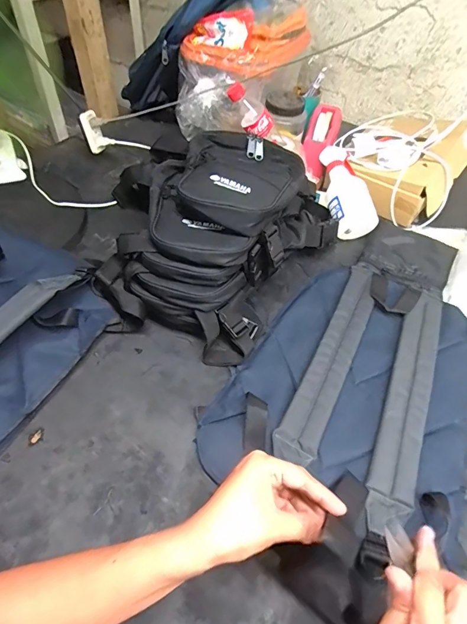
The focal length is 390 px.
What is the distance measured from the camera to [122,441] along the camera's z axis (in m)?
0.481

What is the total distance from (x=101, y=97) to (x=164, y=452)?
1.098m

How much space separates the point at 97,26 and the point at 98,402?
1.010m

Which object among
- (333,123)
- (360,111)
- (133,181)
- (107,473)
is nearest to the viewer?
(107,473)

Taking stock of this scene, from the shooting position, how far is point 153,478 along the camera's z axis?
1.505 ft

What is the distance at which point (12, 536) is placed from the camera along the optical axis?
16.16 inches

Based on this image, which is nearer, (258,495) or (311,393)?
(258,495)

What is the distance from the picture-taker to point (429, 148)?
0.780m

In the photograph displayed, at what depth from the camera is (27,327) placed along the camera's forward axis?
50.5 cm

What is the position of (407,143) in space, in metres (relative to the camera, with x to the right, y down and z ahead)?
(0.353, -0.341, 0.780)

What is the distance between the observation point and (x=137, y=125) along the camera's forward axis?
99.9 cm

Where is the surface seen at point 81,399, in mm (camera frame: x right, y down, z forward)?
(-202, 116, 514)

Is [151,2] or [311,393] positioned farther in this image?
[151,2]

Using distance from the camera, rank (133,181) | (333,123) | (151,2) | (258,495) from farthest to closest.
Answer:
(151,2)
(333,123)
(133,181)
(258,495)

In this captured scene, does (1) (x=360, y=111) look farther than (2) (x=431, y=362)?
Yes

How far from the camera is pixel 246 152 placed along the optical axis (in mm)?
673

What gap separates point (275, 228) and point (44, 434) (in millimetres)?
414

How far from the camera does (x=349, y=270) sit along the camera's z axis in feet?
2.255

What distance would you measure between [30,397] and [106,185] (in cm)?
49.5

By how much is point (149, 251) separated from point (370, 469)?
39.7cm

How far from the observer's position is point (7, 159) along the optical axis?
2.550 feet

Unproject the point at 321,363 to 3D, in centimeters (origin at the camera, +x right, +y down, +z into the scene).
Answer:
(12.5, 7.3, 54.7)

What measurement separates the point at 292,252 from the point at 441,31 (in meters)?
0.683
